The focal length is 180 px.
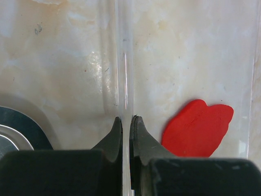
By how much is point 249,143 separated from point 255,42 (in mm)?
162

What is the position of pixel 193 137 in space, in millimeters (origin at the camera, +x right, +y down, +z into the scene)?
(75, 47, 209)

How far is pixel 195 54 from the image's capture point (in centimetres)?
19.6

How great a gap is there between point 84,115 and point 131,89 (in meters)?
0.048

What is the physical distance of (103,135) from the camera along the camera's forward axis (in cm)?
15.4

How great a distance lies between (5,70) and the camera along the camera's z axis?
11.2cm

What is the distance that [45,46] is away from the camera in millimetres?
121

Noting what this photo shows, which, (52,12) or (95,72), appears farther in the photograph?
(95,72)

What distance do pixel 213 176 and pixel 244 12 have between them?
0.272m

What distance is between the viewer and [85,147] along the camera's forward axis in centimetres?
14.7

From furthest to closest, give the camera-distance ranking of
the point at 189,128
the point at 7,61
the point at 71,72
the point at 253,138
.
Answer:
the point at 253,138 > the point at 189,128 > the point at 71,72 > the point at 7,61

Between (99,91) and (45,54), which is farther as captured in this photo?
(99,91)

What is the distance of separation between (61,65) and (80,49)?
0.019 metres

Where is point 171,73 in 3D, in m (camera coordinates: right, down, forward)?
(0.042, -0.025, 0.183)

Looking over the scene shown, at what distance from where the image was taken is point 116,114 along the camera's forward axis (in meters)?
0.158

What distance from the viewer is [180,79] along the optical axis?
0.627ft

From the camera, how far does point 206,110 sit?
213 millimetres

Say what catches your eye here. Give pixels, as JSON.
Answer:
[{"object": "clear plastic sheet", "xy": [182, 61]}]
